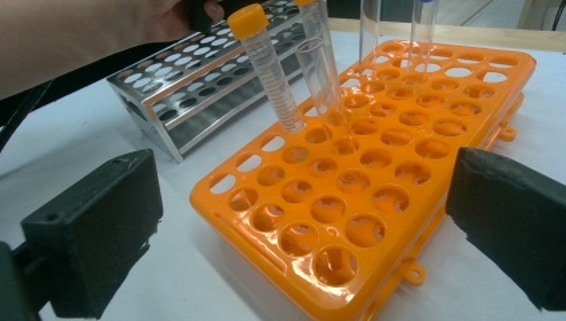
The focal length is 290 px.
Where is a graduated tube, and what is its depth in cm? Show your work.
Pixel: (423, 34)
Edges: (412, 33), (433, 36)
Apparent size = sqrt((433 - 412)^2 + (36 - 33)^2) = 21 px
Actual size: about 1.4 cm
Depth = focal length * actual size / apparent size = 290 * 1.4 / 21 = 19.3 cm
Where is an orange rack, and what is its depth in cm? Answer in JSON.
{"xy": [329, 214], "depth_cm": 15.4}
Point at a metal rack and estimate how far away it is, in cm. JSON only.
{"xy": [187, 79], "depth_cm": 26.4}
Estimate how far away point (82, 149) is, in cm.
35.7
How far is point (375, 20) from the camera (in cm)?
21.8
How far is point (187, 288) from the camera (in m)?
0.188
